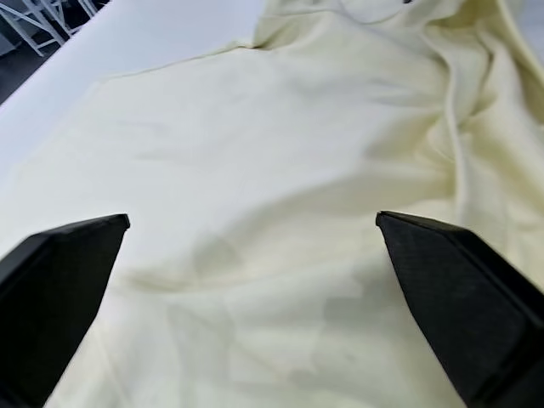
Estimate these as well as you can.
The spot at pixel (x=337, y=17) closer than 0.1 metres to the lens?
No

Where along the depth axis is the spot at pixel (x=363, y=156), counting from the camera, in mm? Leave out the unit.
137

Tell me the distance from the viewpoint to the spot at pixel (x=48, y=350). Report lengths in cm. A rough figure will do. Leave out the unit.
6

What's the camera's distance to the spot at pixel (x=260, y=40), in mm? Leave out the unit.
270

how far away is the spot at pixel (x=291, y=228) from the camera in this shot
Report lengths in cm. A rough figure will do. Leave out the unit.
13

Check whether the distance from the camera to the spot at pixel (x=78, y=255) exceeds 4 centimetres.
Yes

